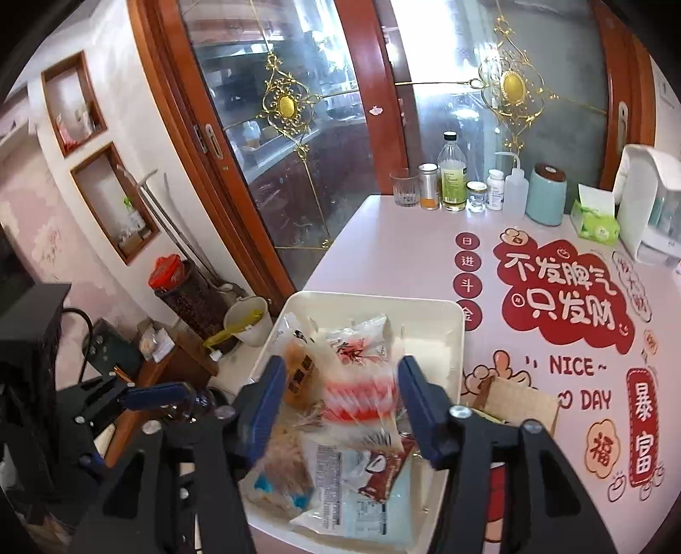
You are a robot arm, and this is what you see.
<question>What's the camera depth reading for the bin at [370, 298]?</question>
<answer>351 mm.</answer>
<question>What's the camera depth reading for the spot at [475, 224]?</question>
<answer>546 mm.</answer>
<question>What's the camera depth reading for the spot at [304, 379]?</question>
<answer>324 mm.</answer>
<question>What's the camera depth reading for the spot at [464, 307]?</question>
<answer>401 mm.</answer>
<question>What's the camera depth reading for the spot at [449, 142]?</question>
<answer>496 mm.</answer>
